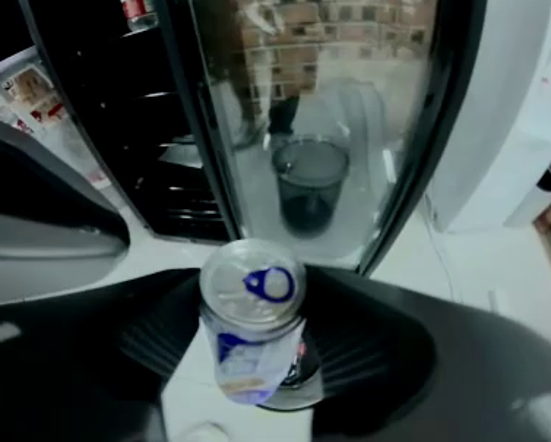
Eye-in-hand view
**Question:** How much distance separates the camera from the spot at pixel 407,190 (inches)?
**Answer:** 13.5 inches

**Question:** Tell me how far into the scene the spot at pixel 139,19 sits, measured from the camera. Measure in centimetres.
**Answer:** 24.7 centimetres

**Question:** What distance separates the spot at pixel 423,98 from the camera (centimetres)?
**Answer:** 22.9 centimetres

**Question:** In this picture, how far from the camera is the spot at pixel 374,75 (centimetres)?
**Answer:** 23.2 centimetres

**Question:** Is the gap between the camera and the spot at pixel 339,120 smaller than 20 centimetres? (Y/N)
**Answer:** N

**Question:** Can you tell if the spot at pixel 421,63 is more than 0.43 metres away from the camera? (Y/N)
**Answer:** N

